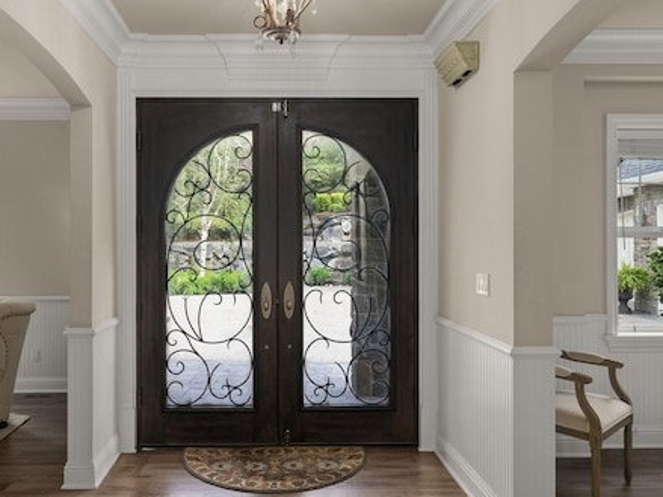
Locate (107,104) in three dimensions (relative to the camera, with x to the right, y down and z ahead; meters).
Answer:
(-1.45, -0.93, 3.62)

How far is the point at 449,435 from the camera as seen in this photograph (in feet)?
12.4

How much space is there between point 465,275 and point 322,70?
1671 mm

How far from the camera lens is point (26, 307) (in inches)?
170

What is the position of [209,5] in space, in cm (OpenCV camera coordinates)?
(-71, -140, 326)

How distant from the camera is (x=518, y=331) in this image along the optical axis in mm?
2778

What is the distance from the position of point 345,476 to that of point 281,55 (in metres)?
2.72

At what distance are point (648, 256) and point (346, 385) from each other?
2379 millimetres

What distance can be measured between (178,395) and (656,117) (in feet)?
12.3

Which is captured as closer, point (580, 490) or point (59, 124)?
point (580, 490)

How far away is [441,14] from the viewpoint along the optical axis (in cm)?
348

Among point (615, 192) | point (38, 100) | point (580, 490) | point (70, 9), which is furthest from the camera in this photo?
point (38, 100)

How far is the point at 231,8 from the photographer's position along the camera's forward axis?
3.31 m

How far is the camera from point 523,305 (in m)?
2.78

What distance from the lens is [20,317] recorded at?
4.30 metres

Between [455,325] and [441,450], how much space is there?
0.89 m

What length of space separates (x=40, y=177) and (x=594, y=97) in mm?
4688

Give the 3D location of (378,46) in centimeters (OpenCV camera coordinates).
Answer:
(31, -136, 392)

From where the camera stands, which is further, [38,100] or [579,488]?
[38,100]

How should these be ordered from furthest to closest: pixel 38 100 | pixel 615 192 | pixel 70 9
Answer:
pixel 38 100 → pixel 615 192 → pixel 70 9

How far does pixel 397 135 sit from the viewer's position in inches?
158

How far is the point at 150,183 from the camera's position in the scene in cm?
384
